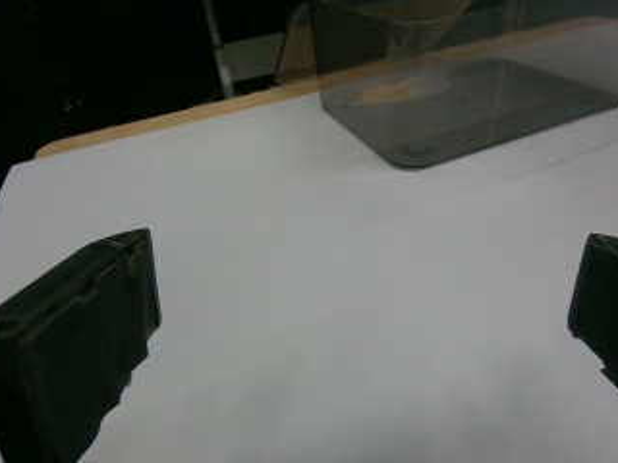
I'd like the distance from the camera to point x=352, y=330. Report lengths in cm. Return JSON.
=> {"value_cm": 19.6}
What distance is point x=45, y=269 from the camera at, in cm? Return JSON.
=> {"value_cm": 26.2}
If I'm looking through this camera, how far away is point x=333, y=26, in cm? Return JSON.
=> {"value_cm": 32.0}
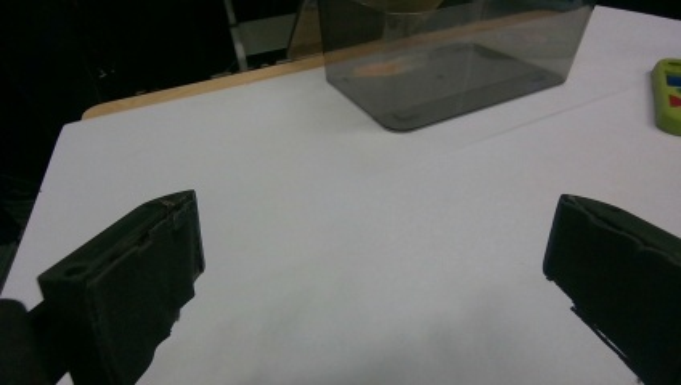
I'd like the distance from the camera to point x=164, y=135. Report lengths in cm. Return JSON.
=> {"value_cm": 33.8}
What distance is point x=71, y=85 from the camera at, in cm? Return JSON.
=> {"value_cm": 114.1}
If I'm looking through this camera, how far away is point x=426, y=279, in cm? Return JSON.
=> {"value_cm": 19.3}
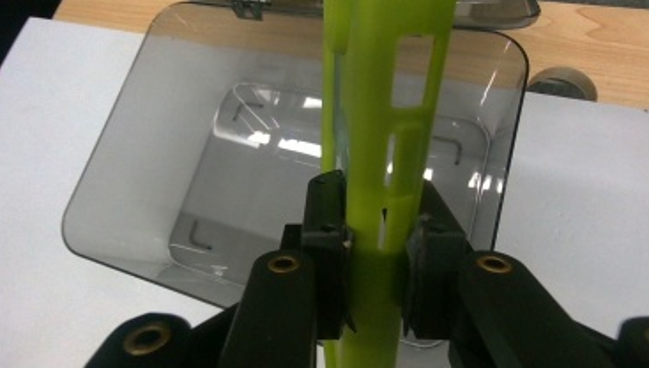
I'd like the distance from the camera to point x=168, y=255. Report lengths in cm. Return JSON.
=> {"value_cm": 31.2}
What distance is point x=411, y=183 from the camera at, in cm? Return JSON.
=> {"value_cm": 7.6}
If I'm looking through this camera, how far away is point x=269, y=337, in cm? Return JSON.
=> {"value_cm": 5.4}
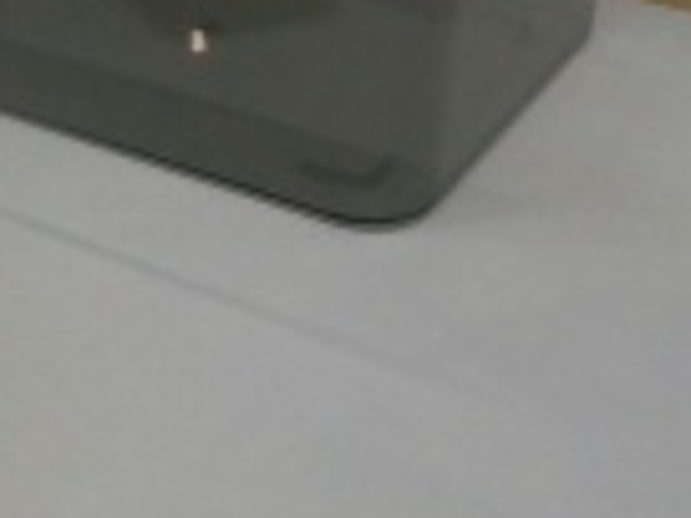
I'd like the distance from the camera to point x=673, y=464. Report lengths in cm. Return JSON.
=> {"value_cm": 22.4}
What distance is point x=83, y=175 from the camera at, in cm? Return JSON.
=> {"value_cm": 30.4}
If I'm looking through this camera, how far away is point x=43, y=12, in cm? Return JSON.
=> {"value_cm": 30.0}
